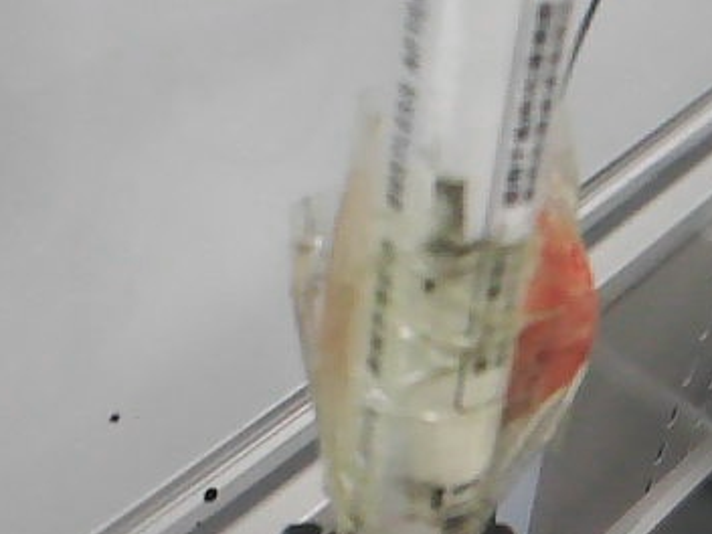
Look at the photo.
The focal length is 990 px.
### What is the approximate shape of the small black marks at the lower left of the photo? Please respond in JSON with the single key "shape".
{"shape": "round"}

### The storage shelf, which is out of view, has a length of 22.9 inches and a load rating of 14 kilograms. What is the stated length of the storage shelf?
22.9 inches

### Please report the distance between the lens and the point seen at x=448, y=336. Answer in mm. Answer in JSON.
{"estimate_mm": 95}

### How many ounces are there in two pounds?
There are 32 ounces in two pounds.

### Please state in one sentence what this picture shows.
The picture shows a blurry close-up of an item in clear plastic wrapping, with white printed areas and a red patch, in front of a pale surface.

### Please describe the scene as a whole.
A blurred item in transparent plastic wrapping occupies the centre of the view, with white areas bearing dark printing and a reddish patch on one side. Behind it are a pale grey surface, a metallic-looking strip running diagonally, and a darker grey area at the lower right.

